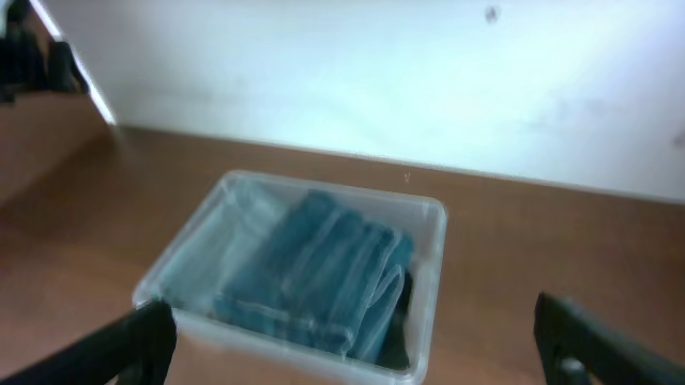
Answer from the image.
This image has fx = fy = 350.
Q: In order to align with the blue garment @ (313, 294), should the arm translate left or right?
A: Left.
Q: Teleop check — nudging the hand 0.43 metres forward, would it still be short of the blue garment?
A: No.
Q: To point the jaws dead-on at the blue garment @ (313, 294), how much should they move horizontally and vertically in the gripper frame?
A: Left by 0.038 metres and down by 0.250 metres.
